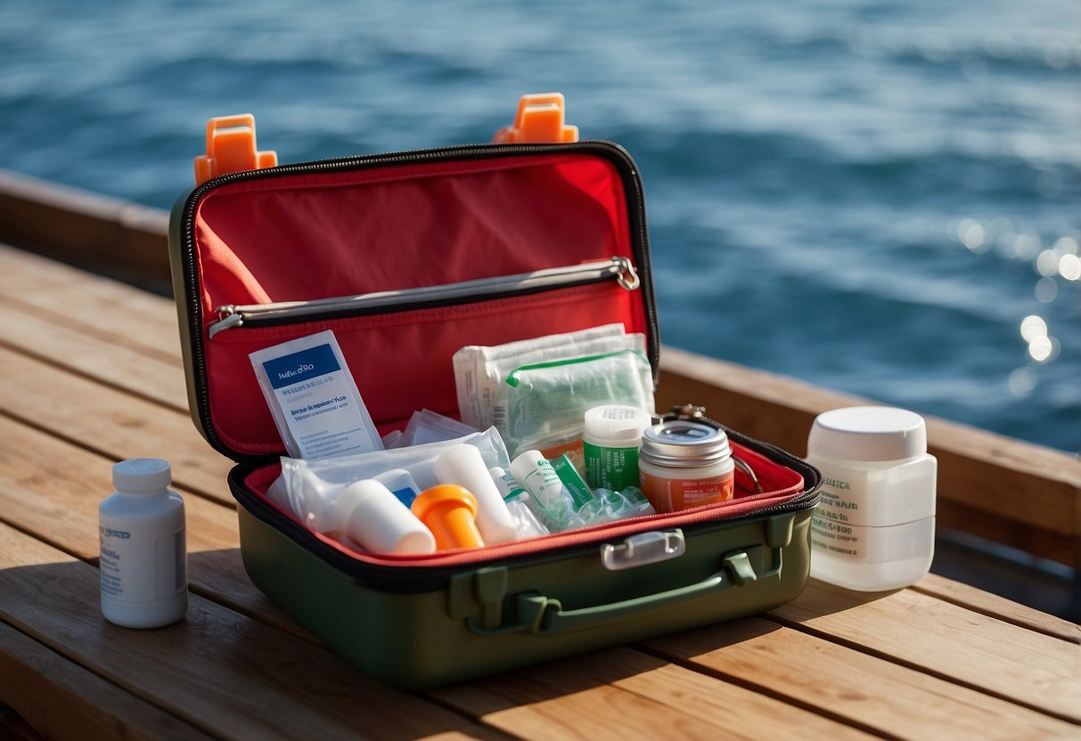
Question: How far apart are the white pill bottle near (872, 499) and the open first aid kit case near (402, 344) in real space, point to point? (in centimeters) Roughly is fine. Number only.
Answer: 29

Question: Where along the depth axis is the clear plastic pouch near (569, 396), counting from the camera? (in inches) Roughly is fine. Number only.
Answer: 45

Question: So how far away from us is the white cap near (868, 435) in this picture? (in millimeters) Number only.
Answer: 1060

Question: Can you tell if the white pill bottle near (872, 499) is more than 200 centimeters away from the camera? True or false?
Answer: False

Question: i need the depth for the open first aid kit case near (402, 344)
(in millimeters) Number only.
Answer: 1145

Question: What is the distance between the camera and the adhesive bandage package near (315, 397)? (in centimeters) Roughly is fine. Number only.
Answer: 109

